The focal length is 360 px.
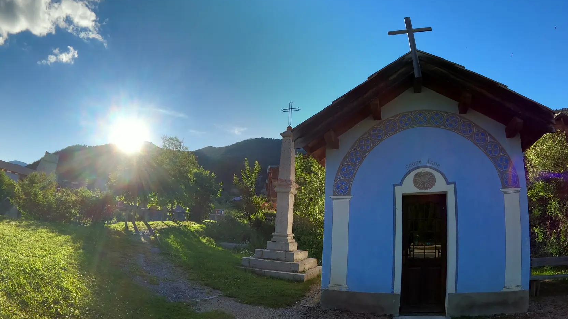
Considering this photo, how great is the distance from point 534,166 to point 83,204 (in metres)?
18.4

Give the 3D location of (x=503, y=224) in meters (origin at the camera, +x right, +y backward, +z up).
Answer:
(3.96, -6.58, -1.17)

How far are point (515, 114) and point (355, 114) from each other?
2829mm

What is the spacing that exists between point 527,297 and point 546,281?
118 inches

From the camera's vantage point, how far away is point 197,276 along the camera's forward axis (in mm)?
9692

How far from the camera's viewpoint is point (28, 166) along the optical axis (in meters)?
60.8

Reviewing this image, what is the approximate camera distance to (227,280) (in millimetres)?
9503

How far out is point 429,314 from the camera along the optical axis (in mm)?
6690

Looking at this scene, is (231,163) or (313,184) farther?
(231,163)

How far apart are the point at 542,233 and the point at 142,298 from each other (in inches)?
467

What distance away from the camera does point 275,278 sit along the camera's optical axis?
36.2ft

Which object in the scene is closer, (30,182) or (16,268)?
(16,268)

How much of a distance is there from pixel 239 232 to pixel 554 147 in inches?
593

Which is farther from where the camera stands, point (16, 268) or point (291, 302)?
point (291, 302)

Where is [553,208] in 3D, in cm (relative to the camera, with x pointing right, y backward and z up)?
(833, -1129, -151)

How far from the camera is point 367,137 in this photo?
740 cm

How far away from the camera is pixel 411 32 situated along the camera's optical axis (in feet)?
23.0

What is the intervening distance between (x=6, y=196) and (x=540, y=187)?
2631 centimetres

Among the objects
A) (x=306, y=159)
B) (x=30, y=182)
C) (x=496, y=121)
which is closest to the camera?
(x=496, y=121)

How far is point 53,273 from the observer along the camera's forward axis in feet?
19.6

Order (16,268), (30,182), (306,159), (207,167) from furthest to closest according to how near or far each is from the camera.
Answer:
(207,167)
(306,159)
(30,182)
(16,268)

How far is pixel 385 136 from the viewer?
7.31 metres

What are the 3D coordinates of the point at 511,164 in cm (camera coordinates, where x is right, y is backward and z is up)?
(420, -671, -9)
